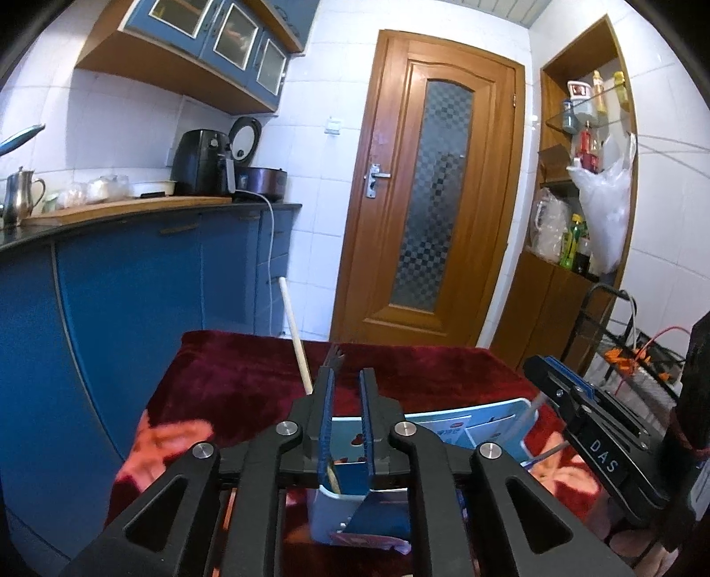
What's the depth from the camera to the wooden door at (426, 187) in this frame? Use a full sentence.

Measured from the camera, the wooden door at (426, 187) is 1.260 meters away.

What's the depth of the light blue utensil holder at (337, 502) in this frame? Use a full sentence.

Measured from the camera, the light blue utensil holder at (337, 502) is 0.118 meters away.

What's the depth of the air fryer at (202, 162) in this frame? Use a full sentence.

Measured from the camera, the air fryer at (202, 162) is 0.822 meters away.

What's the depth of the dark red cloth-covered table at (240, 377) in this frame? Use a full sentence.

Measured from the camera, the dark red cloth-covered table at (240, 377) is 0.336 meters away.

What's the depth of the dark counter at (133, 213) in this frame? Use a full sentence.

Measured from the camera, the dark counter at (133, 213) is 0.410 meters away.

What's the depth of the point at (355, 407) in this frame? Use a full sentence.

Measured from the camera, the point at (355, 407) is 0.327 meters away.

